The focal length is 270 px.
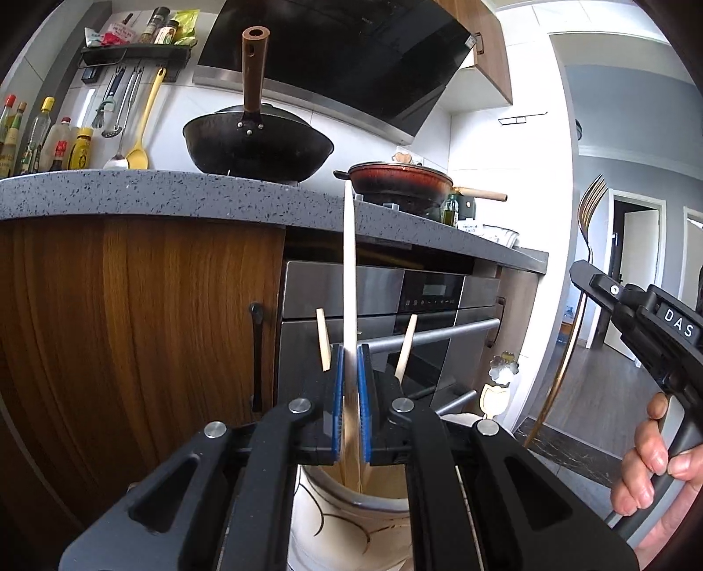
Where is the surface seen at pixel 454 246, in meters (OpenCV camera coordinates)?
(0.189, -0.075, 0.452)

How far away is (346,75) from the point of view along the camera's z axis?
2.368ft

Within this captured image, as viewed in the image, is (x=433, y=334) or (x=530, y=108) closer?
(x=433, y=334)

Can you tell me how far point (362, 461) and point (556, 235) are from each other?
1131 millimetres

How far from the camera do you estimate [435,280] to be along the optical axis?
489 mm

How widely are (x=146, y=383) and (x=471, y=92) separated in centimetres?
148.9

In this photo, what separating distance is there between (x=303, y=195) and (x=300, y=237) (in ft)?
0.31

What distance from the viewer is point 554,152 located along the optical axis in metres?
0.77

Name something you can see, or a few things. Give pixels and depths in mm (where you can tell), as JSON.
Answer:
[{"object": "pale flat stick", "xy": [350, 272], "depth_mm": 145}, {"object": "white patterned jar", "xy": [352, 523]}]

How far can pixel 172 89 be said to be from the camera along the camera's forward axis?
1.744ft

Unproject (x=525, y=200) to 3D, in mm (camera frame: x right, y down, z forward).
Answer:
(756, -374, 929)

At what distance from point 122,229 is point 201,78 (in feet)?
2.33

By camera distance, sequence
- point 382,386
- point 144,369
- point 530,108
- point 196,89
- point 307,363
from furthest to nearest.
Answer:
1. point 530,108
2. point 196,89
3. point 307,363
4. point 144,369
5. point 382,386

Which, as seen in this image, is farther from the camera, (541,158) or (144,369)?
(541,158)

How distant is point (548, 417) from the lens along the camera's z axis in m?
1.12

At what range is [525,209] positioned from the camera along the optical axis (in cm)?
93.5

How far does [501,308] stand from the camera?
27.23 inches

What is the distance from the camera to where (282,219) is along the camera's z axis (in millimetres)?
273
